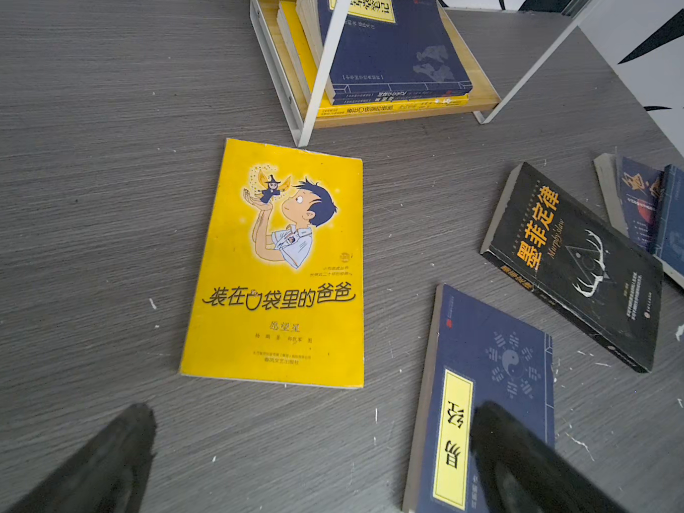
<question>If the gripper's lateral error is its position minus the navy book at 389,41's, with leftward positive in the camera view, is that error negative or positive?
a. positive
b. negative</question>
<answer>a</answer>
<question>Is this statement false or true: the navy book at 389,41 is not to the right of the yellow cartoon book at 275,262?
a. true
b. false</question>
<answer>b</answer>
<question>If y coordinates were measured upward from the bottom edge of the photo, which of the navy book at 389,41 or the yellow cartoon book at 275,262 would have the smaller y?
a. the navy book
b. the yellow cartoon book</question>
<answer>b</answer>
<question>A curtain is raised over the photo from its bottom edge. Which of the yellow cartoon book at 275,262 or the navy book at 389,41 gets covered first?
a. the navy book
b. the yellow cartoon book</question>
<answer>b</answer>
